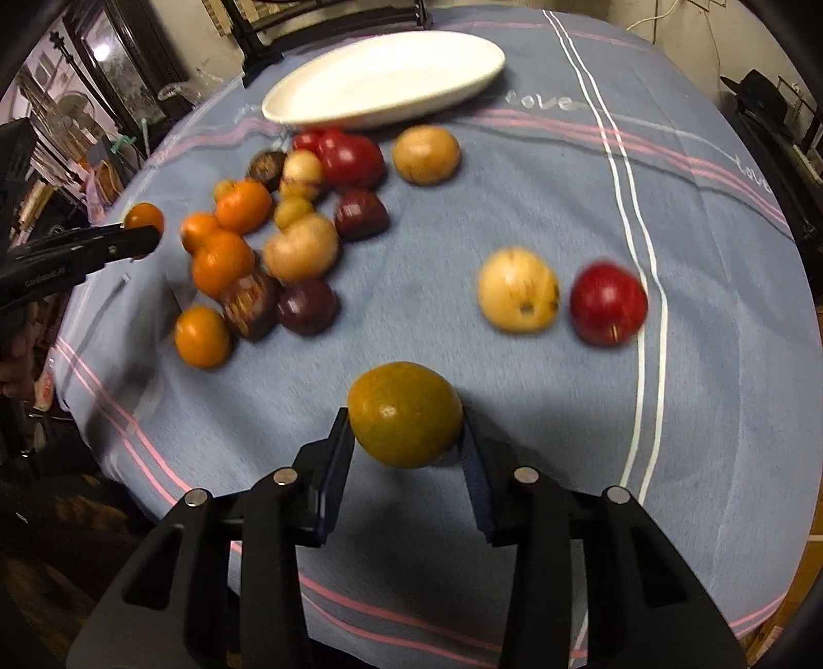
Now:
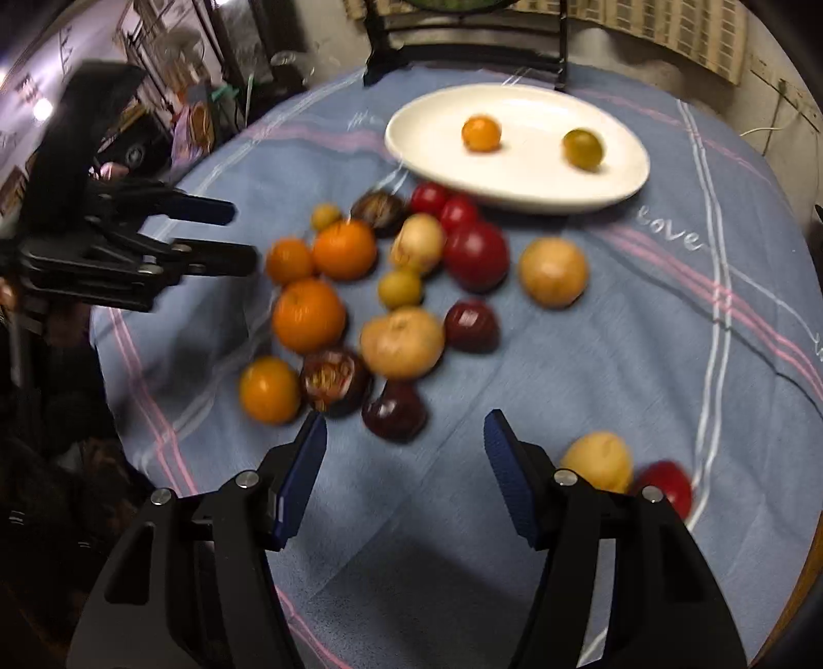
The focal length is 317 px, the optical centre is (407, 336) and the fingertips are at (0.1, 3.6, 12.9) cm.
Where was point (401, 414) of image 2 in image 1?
[311, 302]
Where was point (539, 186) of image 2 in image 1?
[400, 95]
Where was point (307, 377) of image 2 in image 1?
[228, 310]
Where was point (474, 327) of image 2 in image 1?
[360, 213]
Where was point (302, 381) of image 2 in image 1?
[226, 318]
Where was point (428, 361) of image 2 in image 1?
[324, 252]
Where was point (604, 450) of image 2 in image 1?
[512, 259]
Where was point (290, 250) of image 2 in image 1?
[195, 221]
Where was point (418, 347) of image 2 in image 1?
[311, 240]
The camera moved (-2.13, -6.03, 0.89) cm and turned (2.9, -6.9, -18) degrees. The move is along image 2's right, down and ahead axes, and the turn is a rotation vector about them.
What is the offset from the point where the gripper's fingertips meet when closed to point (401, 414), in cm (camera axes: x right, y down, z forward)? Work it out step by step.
In image 1: (311, 302)
Lens distortion: small
Without the rotation = (311, 302) rotated by (-2.9, 6.9, 18) degrees = (363, 297)
Shift in y = 297 − 414 = -117 px
Pixels from centre = 297 − 336 = -39 px
Depth = (focal length × move down − pixels from centre × move ahead) ÷ shift = (317 × (-6.03) − (-39) × 0.89) ÷ (-117) = (-1911.51 − (-34.71)) ÷ (-117) = -1876.8 ÷ (-117) = 16.0 cm
Right of the camera = (x − centre x) × depth ÷ focal length = (401 − 407) × 16.0 ÷ 317 = -0.3 cm
Down from the camera = (y − centre y) × depth ÷ focal length = (414 − 336) × 16.0 ÷ 317 = 3.9 cm
Offset = (right, down, depth) − fingertips = (-0.3, 3.9, 16.0) − (0.1, 3.6, 12.9) = (-0.4, 0.3, 3.1) cm
Would closing now pinch that exact spot? no
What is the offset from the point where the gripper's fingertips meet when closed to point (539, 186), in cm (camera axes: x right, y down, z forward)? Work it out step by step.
In image 1: (400, 95)
Lens distortion: too large to triangulate
Depth ≈ 22.8 cm
Right of the camera ≈ 11.1 cm
Down from the camera ≈ -12.6 cm
Offset = (right, down, depth) − fingertips = (11.1, -12.6, 22.8) − (0.1, 3.6, 12.9) = (11.0, -16.2, 9.9) cm
Would closing now pinch that exact spot? no
